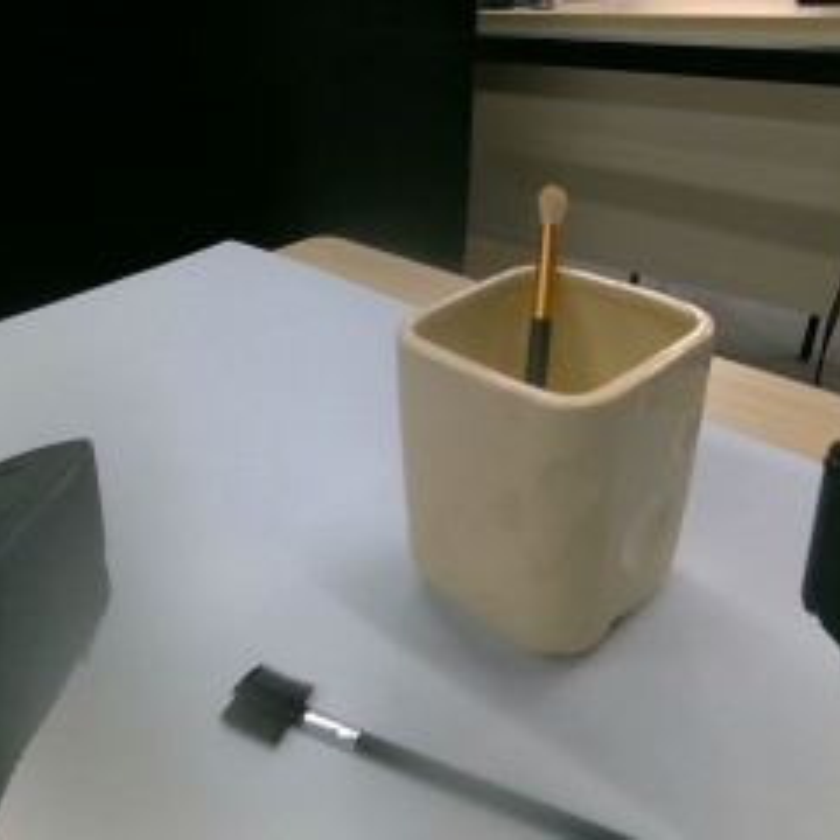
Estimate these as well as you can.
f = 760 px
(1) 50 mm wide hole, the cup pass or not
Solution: No
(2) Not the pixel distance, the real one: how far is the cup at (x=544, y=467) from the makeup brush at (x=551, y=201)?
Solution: Roughly 109 mm
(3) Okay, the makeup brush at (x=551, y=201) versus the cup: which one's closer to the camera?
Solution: The cup
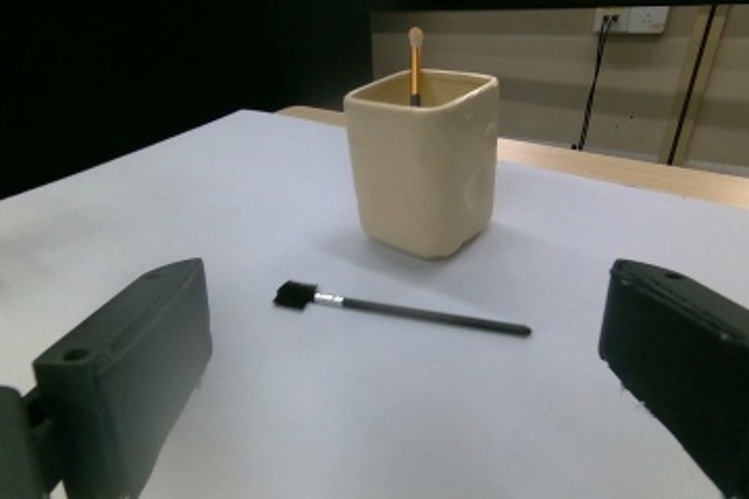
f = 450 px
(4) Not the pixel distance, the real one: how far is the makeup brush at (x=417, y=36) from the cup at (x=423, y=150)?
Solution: Roughly 110 mm
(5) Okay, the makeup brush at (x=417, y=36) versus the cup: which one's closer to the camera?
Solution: The cup
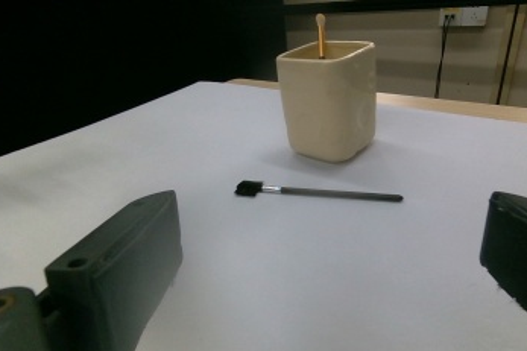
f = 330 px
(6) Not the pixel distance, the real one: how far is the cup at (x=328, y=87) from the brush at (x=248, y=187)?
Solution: Roughly 126 mm
